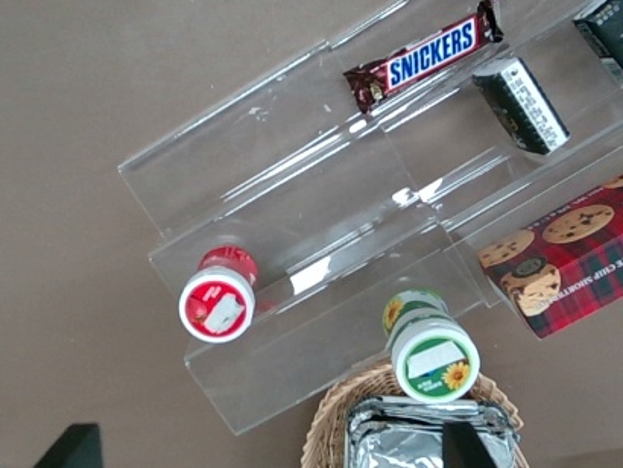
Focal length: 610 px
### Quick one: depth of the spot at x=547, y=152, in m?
0.456

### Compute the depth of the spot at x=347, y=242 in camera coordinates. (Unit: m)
0.581

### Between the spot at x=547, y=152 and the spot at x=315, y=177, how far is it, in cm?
20.9

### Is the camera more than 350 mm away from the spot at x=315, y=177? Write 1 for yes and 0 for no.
1

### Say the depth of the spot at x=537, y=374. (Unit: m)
0.630

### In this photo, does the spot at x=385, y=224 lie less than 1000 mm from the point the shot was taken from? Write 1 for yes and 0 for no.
1

